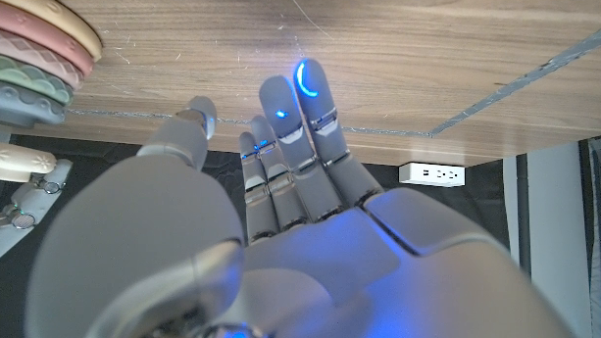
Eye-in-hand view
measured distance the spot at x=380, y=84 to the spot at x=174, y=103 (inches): 12.4
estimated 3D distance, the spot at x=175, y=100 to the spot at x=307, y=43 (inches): 9.7
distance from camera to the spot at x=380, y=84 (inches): 10.2
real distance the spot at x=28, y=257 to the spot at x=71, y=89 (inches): 32.0
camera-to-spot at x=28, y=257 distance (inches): 24.6
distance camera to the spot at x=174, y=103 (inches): 13.9
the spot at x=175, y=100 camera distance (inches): 13.4
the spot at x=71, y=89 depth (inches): 7.8
